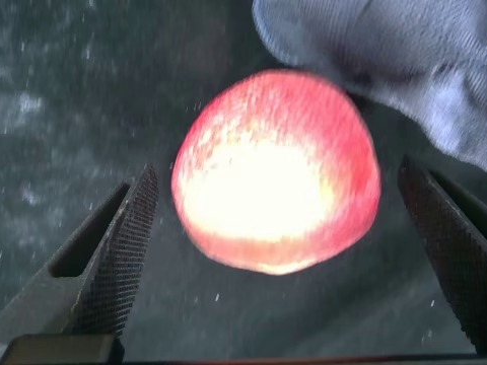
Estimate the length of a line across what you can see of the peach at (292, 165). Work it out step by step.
Real span ≈ 5.8 cm
Edge pixels: (180, 222), (366, 129)
Span in pixels = sqrt((366 - 180)^2 + (222 - 129)^2) = 208 px
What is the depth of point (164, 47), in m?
0.12
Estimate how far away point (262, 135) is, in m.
0.08
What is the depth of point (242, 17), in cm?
12.2
